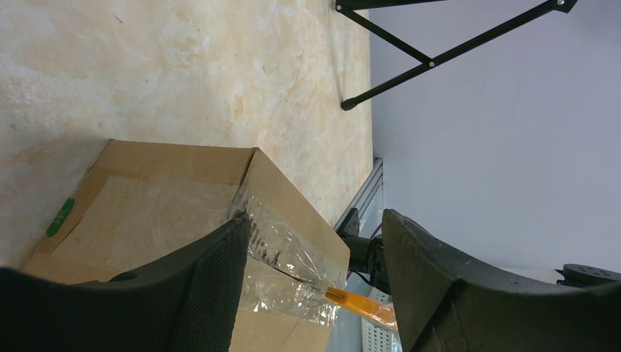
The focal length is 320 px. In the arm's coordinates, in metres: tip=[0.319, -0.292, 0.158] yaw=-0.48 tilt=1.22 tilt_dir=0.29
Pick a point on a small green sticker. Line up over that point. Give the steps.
Small green sticker: at (63, 213)
Where the gripper would land: (261, 208)
Gap right in the image ≈ -0.040 m
Gap up in the image ≈ -0.008 m
Image right, in the arm's axes = (cos(yaw), sin(yaw)) = (cos(-0.48), sin(-0.48)) = (0.887, -0.462)
Image up, in the arm's axes = (-sin(yaw), cos(yaw)) = (0.462, 0.887)
Move = gap right * image right + gap up * image up = -0.040 * (0.887, -0.462) + (-0.008) * (0.462, 0.887) = (-0.039, 0.011) m
Goal = tip + move = (0.319, -0.292) + (-0.039, 0.011) = (0.280, -0.281) m
Distance to move = sqrt((-0.039)^2 + 0.011^2) = 0.041 m
Already lined up (within 0.02 m)? 0.041 >= 0.02, so no
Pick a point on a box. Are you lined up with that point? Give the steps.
Box: at (160, 192)
Where the gripper would land: (261, 208)
Gap right in the image ≈ -0.022 m
Gap up in the image ≈ 0.008 m
Image right, in the arm's axes = (cos(yaw), sin(yaw)) = (cos(-0.48), sin(-0.48)) = (0.887, -0.462)
Image up, in the arm's axes = (-sin(yaw), cos(yaw)) = (0.462, 0.887)
Move = gap right * image right + gap up * image up = -0.022 * (0.887, -0.462) + 0.008 * (0.462, 0.887) = (-0.016, 0.017) m
Goal = tip + move = (0.319, -0.292) + (-0.016, 0.017) = (0.303, -0.275) m
Distance to move = sqrt((-0.016)^2 + 0.017^2) = 0.023 m
Lined up (within 0.02 m)? 0.023 >= 0.02, so no
